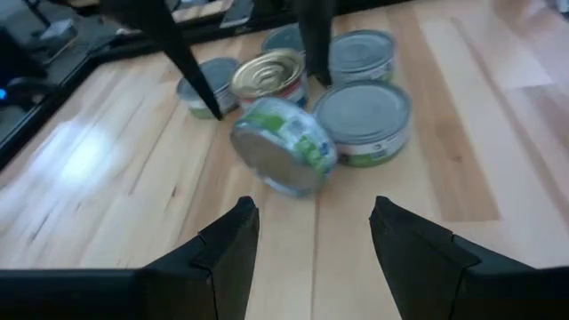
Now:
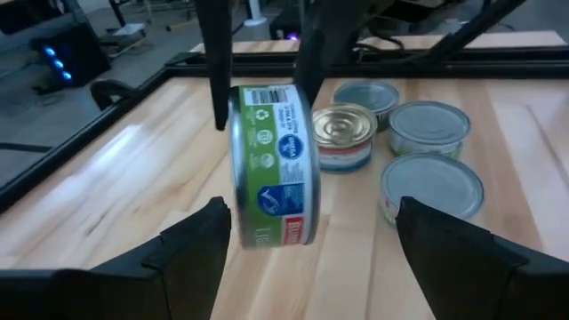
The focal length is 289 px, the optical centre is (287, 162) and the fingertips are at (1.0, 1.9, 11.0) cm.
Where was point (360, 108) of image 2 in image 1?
[287, 51]
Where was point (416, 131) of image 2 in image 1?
[345, 62]
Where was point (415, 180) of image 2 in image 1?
[348, 107]
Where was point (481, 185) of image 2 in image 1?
[406, 98]
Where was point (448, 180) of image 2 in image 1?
[378, 101]
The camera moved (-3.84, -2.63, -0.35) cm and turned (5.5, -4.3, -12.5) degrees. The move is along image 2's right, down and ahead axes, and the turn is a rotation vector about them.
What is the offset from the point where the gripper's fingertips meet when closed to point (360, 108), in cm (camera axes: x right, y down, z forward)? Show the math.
Match in image 1: (287, 51)
Lens distortion: small
Without the rotation = (287, 51) rotated by (-5.5, 4.3, 12.5) degrees = (329, 86)
Parallax in x = 329 - 360 = -31 px
Pixels from centre = 329 - 287 = 42 px
Depth = (focal length * move right - pixels from centre * move ahead) / parallax = (289 * (-3.84) - 42 * (-0.35)) / (-31) = (-1109.76 - (-14.7)) / (-31) = -1095.06 / (-31) = 35.3 cm
Right of the camera = (x - centre x) * depth / focal length = (360 - 287) * 35.3 / 289 = 8.9 cm
Down from the camera = (y - centre y) * depth / focal length = (108 - 162) * 35.3 / 289 = -6.6 cm
Offset = (right, down, depth) - fingertips = (8.9, -6.6, 35.3) - (1.0, 1.9, 11.0) = (7.9, -8.5, 24.3) cm
Between the fingers? no
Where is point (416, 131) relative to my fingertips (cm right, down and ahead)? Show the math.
Match in image 1: (345, 62)
Lens distortion: small
Without the rotation = (345, 62) rotated by (-5.5, 4.3, 12.5) degrees = (383, 107)
Parallax in x = 383 - 416 = -33 px
Pixels from centre = 383 - 287 = 96 px
Depth = (focal length * move right - pixels from centre * move ahead) / parallax = (289 * (-3.84) - 96 * (-0.35)) / (-33) = (-1109.76 - (-33.6)) / (-33) = -1076.16 / (-33) = 32.6 cm
Right of the camera = (x - centre x) * depth / focal length = (416 - 287) * 32.6 / 289 = 14.6 cm
Down from the camera = (y - centre y) * depth / focal length = (131 - 162) * 32.6 / 289 = -3.5 cm
Offset = (right, down, depth) - fingertips = (14.6, -3.5, 32.6) - (1.0, 1.9, 11.0) = (13.6, -5.4, 21.6) cm
Between the fingers? no
